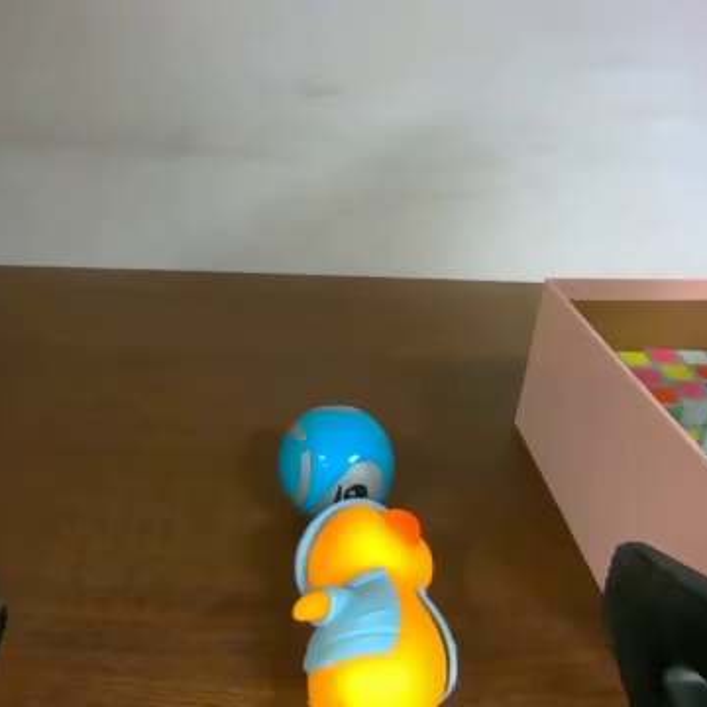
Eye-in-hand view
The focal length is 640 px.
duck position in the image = (x=364, y=611)
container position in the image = (x=621, y=462)
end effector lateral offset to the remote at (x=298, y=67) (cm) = remote not visible
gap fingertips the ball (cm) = 21.9
